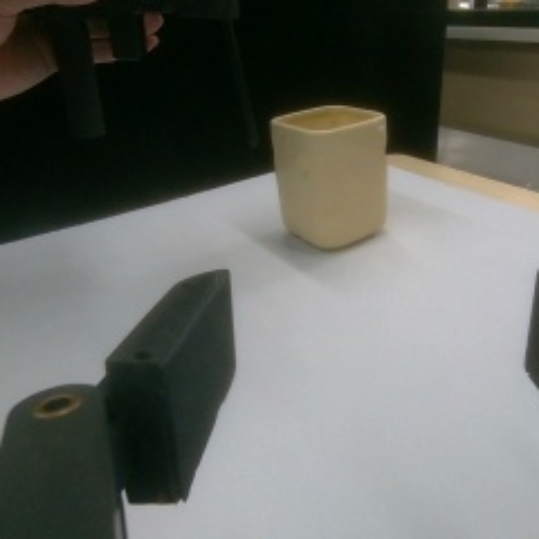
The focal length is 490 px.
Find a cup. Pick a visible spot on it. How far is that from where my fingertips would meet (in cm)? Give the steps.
Where the fingertips would meet: pixel (374, 297), depth ≈ 11.2 cm
Cup: pixel (329, 140), depth ≈ 39.2 cm
Forward = object depth − fingertip depth = 39.2 − 11.2 = 28.0 cm
Right of the fingertips ≈ -1.4 cm
Down from the fingertips ≈ -11.0 cm
Distance = √(forward² + right² + down²) = √(28.0² + (-1.4)² + (-11.0)²) = 30.1 cm
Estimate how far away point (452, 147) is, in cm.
296.8
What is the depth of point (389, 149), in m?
1.40
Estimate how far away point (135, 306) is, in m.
0.39
